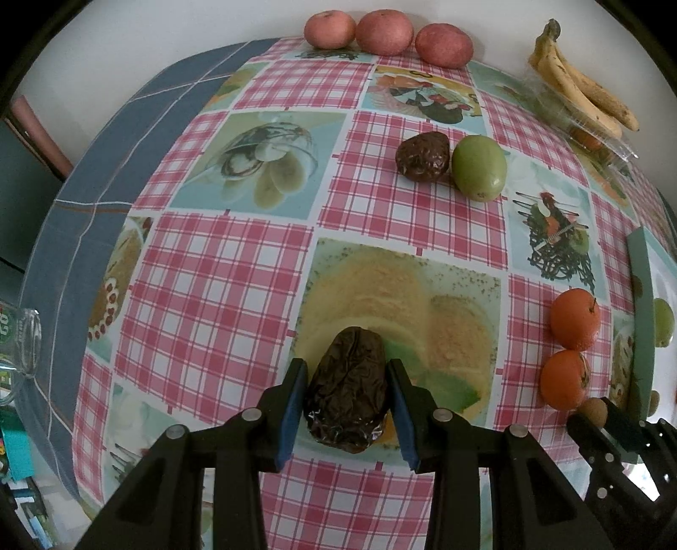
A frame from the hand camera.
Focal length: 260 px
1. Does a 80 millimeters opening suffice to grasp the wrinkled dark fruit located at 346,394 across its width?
yes
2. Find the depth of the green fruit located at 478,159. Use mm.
The camera is 129 millimeters from the green fruit located at 478,159.
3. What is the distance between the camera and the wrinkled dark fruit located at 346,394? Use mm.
Roughly 97 millimeters from the viewpoint.
